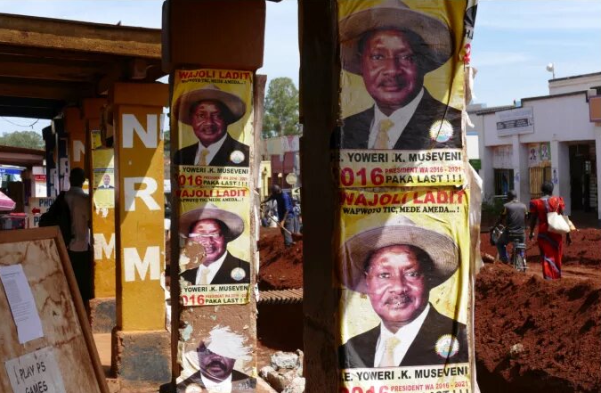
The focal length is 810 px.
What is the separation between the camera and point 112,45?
7.31m

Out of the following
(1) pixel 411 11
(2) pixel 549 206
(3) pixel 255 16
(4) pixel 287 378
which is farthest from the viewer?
(2) pixel 549 206

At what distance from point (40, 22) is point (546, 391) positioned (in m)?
5.71

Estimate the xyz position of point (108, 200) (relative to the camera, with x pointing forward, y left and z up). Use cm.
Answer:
(1065, 252, -5)

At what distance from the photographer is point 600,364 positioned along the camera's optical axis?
24.7 ft

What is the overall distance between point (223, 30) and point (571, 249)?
1764cm

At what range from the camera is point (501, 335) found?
917 centimetres

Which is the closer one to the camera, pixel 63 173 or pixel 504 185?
pixel 63 173

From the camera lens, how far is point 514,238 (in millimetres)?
15739

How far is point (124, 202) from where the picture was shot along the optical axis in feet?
27.1

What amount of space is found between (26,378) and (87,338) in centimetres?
56

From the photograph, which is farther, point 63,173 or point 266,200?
point 266,200

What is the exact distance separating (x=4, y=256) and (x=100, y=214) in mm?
6902

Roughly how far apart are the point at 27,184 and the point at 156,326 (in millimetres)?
18732

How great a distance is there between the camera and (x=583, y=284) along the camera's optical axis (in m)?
9.11

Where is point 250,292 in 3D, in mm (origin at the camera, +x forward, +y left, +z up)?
(6660, 409, -788)

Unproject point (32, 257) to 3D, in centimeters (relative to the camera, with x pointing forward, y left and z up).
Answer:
(398, 131, -30)

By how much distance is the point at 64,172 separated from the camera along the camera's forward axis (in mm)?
13527

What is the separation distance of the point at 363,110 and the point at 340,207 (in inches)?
17.2

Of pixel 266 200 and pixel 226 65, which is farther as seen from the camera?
pixel 266 200

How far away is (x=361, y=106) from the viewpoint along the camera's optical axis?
354 centimetres

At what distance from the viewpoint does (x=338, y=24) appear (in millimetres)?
3559

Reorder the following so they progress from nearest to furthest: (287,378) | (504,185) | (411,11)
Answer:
(411,11), (287,378), (504,185)
